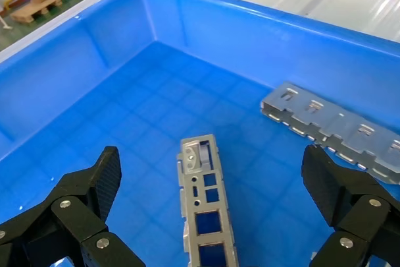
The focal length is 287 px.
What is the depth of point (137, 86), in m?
0.294
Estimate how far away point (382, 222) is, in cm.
9.4
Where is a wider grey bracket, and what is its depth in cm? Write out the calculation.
Pixel: (342, 128)
Endpoints: (335, 153), (354, 112)
Size in the image = √((354 - 335)² + (153 - 112)²) = 45 px
True size ≈ 3.5 cm
Distance from the camera = focal length · true size / size in the image = 287 · 3.5 / 45 = 22.3 cm
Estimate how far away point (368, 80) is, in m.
0.200
